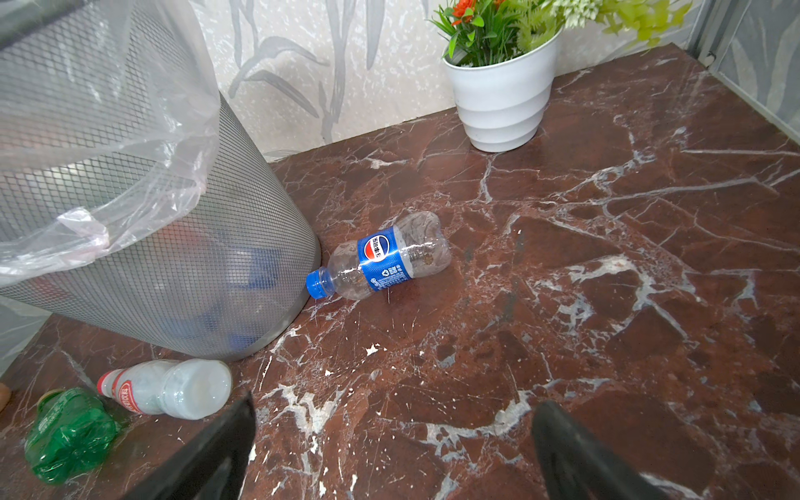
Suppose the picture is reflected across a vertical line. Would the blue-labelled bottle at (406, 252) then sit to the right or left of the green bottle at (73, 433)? left
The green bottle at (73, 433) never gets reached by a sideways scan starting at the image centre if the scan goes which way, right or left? right
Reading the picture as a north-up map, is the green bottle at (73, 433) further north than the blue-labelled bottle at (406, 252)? no
